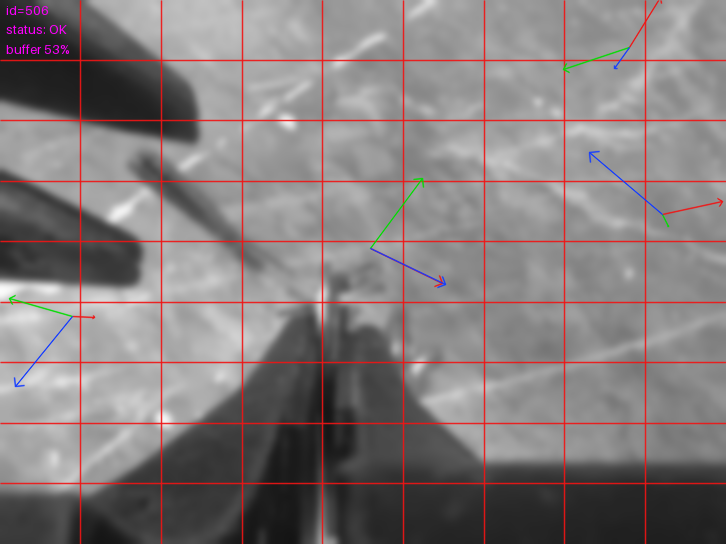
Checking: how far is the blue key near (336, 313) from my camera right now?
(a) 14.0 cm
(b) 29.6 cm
a
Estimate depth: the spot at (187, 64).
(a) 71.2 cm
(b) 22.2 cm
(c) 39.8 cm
c
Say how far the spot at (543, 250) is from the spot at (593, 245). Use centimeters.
2.6 cm
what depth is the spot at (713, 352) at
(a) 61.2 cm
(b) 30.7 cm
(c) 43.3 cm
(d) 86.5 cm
c
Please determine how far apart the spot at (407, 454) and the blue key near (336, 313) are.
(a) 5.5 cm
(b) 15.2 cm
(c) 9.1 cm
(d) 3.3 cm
a
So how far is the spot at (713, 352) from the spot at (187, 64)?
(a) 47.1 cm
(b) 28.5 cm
b
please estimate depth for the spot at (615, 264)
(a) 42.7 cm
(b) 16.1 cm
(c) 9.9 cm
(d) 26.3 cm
a
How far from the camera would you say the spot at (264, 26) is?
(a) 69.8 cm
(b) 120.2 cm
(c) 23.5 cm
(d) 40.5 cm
d
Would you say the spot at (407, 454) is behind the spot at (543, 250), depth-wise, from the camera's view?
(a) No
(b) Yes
a
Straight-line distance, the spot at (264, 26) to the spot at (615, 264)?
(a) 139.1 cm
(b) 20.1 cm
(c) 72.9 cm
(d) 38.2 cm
b
